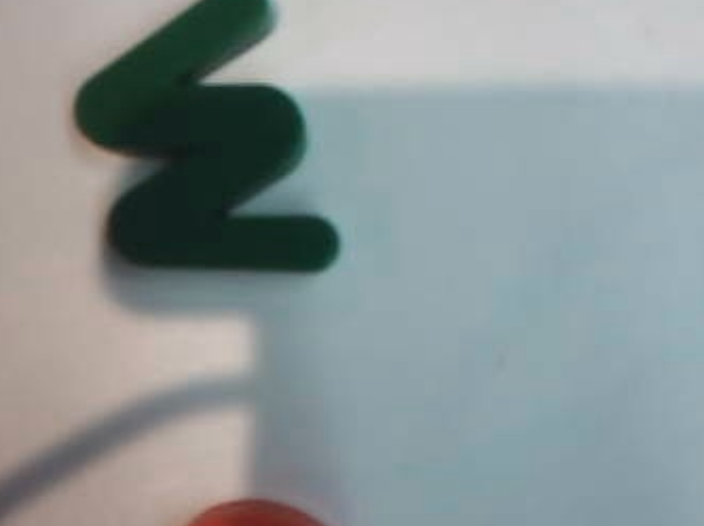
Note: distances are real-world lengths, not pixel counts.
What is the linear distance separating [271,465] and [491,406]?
0.082ft

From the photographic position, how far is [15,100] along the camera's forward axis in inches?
4.26

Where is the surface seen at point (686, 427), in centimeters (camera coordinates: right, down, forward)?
(3.6, 1.8, 10.5)

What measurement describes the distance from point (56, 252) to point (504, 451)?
5.5cm

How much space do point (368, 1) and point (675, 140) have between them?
0.04m

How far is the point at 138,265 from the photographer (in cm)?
10.4

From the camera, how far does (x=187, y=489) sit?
10.7 centimetres

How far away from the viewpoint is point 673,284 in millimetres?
106

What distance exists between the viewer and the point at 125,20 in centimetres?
10.8

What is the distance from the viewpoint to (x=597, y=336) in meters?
0.11

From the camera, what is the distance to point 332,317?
0.11 metres

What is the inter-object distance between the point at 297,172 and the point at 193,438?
3.2cm

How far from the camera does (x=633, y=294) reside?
106 mm

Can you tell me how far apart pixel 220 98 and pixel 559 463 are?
0.05 m

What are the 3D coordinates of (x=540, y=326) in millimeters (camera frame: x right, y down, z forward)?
(21, 7, 106)

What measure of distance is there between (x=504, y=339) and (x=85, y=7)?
0.06 metres

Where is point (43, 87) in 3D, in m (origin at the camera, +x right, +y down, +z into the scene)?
(-0.035, -0.020, 0.108)

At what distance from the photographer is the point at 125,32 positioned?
0.11 metres
